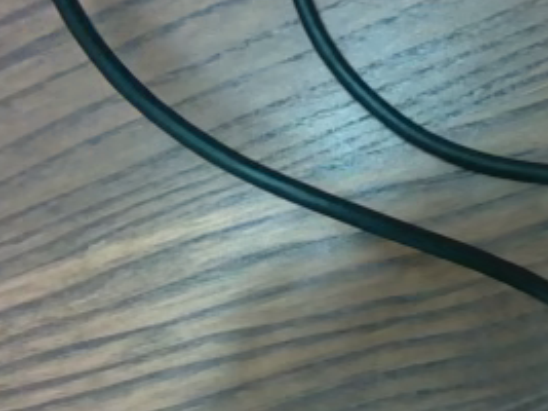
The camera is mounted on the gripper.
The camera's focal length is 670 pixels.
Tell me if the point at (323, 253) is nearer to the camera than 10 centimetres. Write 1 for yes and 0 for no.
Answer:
0
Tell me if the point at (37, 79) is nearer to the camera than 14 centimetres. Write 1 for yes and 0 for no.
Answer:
0
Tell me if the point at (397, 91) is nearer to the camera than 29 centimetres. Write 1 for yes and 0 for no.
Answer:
1
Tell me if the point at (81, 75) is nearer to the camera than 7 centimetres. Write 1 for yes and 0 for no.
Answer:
0
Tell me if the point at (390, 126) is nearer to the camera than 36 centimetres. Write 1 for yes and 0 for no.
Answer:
1
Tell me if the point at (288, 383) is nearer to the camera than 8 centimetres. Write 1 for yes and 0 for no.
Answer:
0
